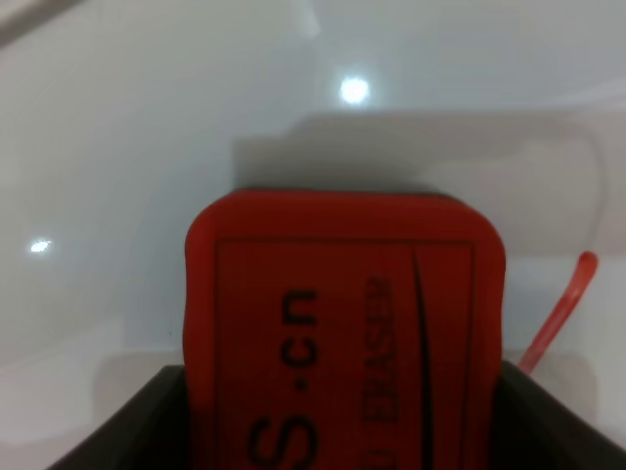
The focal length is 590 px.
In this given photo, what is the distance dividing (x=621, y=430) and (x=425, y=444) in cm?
5.8

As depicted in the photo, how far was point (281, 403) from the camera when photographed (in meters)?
0.097

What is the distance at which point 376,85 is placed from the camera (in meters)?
0.120

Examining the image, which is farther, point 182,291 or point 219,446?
point 182,291

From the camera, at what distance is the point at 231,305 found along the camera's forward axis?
0.314 feet

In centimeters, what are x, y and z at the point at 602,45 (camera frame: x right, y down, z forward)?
(5.6, -3.6, 11.7)

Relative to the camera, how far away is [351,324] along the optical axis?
0.316 ft

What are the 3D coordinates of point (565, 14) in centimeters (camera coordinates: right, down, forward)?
(4.9, -4.2, 11.6)

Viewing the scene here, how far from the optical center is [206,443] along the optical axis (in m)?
0.097

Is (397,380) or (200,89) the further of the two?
(200,89)

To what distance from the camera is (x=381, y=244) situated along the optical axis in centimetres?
9.6

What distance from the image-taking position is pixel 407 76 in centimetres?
11.9

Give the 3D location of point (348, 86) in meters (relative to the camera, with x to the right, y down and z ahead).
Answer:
(0.007, -0.029, 0.120)

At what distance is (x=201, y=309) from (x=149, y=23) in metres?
0.061

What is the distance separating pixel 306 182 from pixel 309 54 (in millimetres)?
26

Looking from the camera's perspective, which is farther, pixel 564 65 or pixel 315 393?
pixel 564 65

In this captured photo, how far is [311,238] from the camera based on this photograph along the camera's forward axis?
9.6cm

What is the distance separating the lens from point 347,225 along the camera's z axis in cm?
9.7

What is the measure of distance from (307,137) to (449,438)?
0.206 ft

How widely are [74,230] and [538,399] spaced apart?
96 mm
